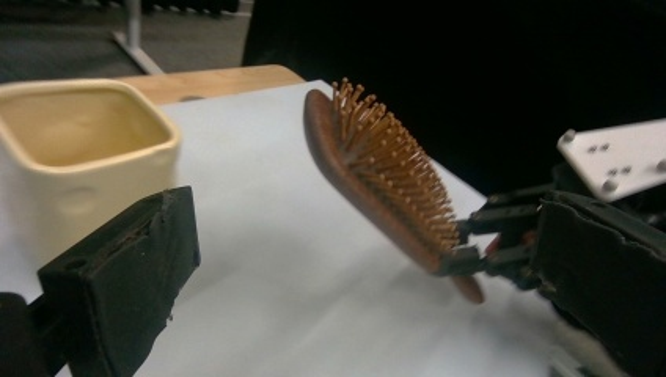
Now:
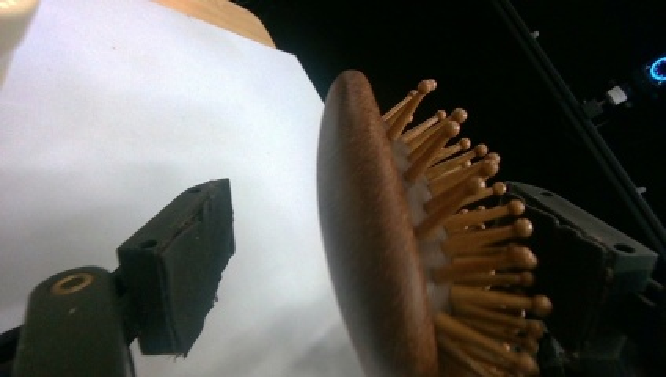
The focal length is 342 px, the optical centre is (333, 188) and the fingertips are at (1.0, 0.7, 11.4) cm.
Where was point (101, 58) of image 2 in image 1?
[200, 147]
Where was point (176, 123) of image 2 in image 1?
[255, 165]
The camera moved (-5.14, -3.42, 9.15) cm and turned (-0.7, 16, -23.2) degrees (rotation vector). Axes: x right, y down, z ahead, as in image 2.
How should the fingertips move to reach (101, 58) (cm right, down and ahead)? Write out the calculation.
In image 1: (200, 147)
Lens distortion: small
With the camera's turn undone = (200, 147) rotated by (0.7, -16, 23.2) degrees = (110, 58)
Shift in x = 110 − 101 = 9 px, too small to triangulate
Estimated depth ≈ 23.7 cm
Right of the camera ≈ -16.3 cm
Down from the camera ≈ -9.1 cm
From the fingertips = (right, down, depth) − fingertips = (-16.3, -9.1, 23.7) − (1.0, 0.7, 11.4) = (-17.3, -9.8, 12.3) cm
Between the fingers? no
